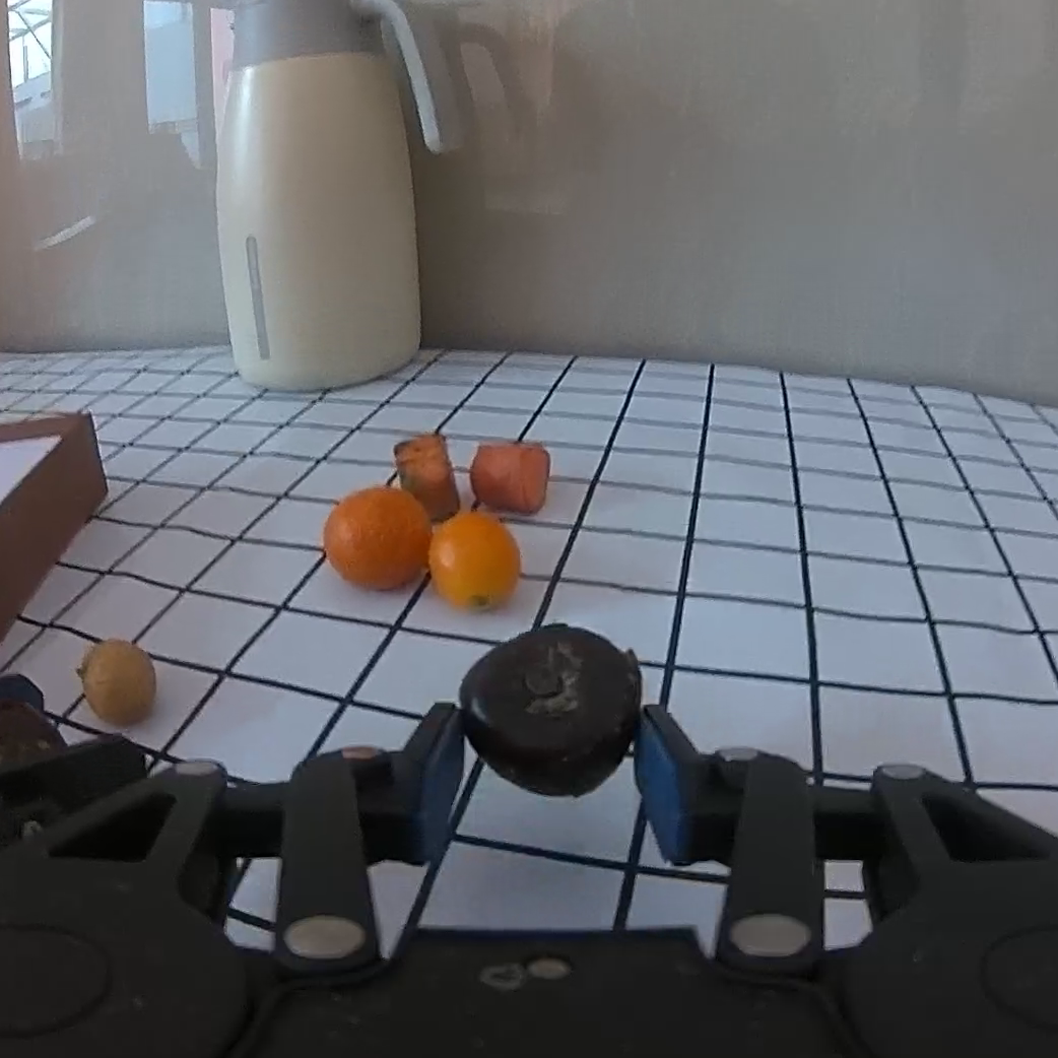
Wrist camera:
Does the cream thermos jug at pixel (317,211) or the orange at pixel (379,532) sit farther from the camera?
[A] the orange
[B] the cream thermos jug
B

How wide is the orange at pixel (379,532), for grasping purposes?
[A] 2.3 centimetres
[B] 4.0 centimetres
B

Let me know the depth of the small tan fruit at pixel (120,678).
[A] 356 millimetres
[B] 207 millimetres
B

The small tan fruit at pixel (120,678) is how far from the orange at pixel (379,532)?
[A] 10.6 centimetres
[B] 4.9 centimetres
A

